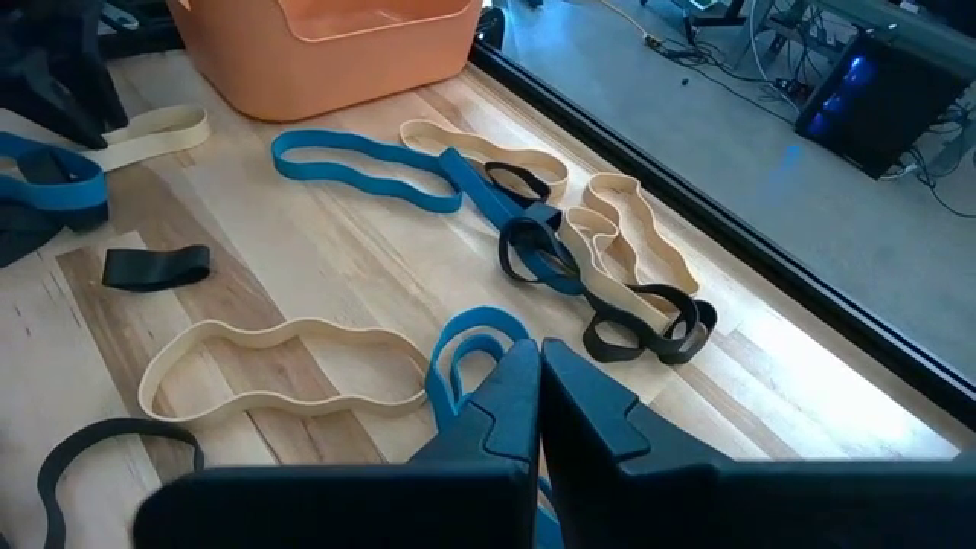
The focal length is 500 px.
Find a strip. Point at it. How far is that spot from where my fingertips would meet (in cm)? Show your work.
Where the fingertips would meet: at (543, 359), depth ≈ 10.9 cm
Strip: at (141, 272), depth ≈ 28.4 cm
Ahead = object depth − fingertip depth = 28.4 − 10.9 = 17.5 cm
Right of the fingertips ≈ -21.6 cm
Down from the fingertips ≈ -2.0 cm
Distance = √(ahead² + right² + down²) = √(17.5² + (-21.6)² + (-2.0)²) = 27.9 cm
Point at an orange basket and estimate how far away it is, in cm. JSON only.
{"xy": [299, 58], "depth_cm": 37.5}
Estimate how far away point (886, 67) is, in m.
2.19
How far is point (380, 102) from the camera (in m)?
0.47
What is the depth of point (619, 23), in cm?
309.6
